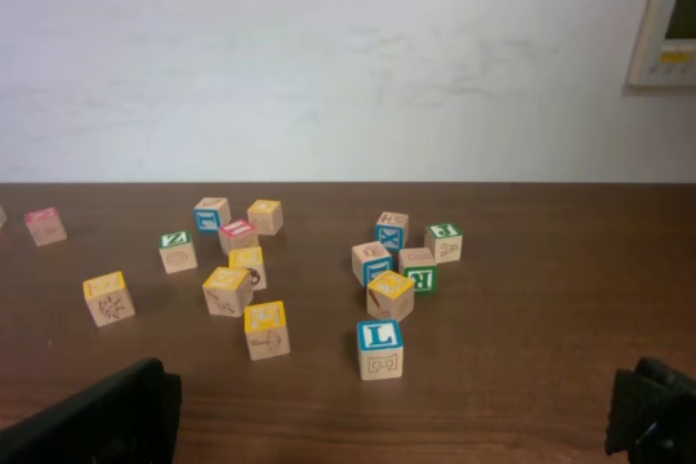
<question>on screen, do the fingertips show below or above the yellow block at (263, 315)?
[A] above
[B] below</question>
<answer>B</answer>
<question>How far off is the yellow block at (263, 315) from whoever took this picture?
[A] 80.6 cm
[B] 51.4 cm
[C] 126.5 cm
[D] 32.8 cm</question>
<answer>D</answer>
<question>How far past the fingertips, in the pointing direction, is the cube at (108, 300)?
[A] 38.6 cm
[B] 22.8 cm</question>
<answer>B</answer>
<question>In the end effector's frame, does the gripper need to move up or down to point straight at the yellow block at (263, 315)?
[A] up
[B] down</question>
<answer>B</answer>
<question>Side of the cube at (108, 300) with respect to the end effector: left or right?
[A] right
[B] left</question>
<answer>B</answer>
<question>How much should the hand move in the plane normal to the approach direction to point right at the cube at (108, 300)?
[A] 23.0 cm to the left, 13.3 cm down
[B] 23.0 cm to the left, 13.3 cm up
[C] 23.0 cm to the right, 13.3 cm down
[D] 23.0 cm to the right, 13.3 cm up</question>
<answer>A</answer>
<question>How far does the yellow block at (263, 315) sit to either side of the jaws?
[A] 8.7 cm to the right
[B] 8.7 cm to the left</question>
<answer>B</answer>
